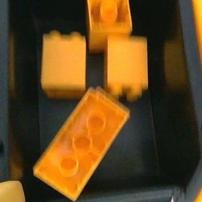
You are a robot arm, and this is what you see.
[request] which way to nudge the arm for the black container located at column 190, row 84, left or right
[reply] Right.
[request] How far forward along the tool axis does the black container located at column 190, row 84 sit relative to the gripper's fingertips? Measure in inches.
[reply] 2.3in.
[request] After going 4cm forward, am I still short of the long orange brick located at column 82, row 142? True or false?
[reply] True.
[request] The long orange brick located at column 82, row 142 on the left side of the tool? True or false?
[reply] True.
